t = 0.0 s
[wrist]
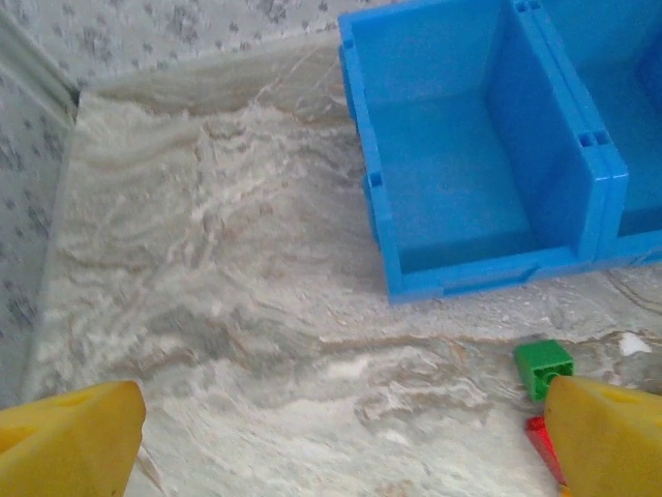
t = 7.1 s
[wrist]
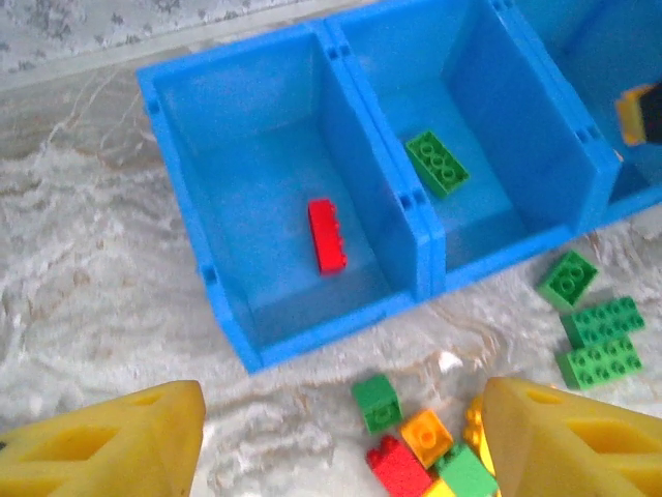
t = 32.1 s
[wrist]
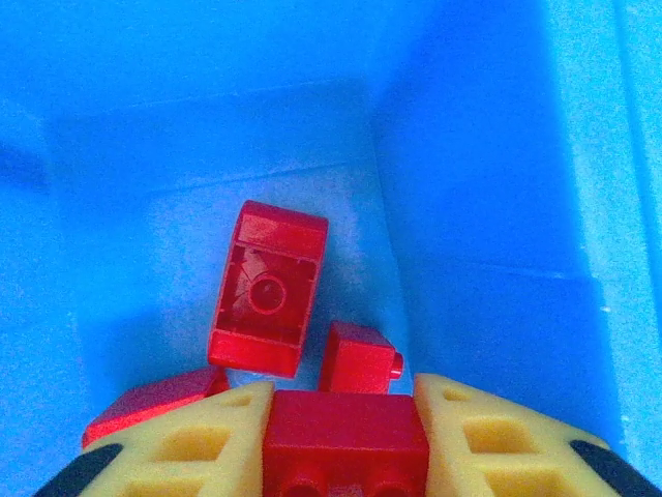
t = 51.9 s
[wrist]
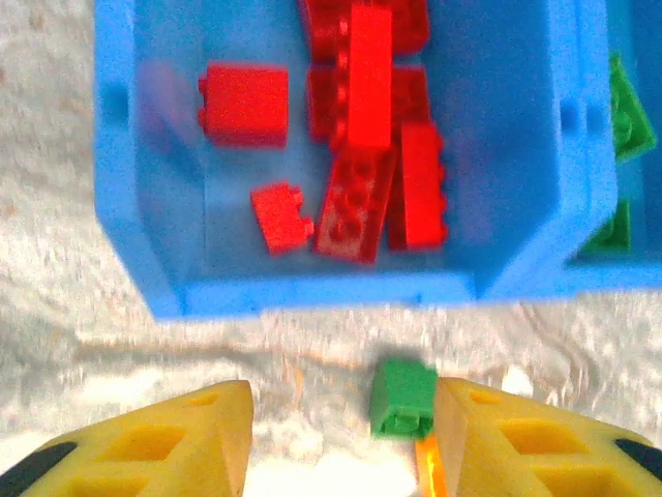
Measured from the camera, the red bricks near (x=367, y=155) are 7.9 inches away.
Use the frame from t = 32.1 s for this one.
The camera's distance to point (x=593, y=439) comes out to 2.5 inches.
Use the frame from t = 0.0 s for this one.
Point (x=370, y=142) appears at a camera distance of 11.5 inches.
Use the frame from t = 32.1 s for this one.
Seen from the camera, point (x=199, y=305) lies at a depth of 6.2 inches.
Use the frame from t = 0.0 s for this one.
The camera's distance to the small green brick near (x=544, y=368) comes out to 11.5 inches.
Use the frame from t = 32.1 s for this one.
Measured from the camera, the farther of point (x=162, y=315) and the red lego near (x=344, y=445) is point (x=162, y=315).
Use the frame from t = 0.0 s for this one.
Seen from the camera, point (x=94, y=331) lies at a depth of 15.3 inches.
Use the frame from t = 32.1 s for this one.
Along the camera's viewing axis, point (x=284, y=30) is 5.1 inches out.
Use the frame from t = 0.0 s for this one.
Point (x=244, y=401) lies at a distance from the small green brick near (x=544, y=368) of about 9.4 inches.
